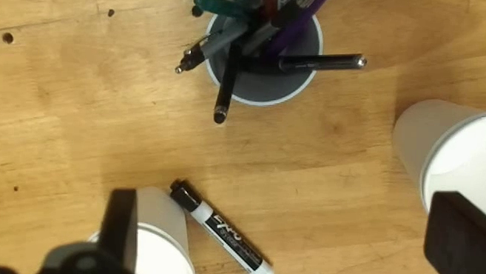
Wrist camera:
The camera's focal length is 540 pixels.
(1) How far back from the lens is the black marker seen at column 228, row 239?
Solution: 47.5 centimetres
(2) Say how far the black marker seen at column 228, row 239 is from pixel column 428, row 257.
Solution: 31.9 centimetres
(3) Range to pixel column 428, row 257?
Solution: 16.8 centimetres
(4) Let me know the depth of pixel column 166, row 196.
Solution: 47.2 centimetres
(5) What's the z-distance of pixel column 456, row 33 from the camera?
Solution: 45.1 centimetres
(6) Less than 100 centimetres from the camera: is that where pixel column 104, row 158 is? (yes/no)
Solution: Yes
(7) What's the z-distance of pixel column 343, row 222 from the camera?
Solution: 49.2 centimetres
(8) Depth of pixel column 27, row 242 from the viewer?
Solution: 48.6 centimetres
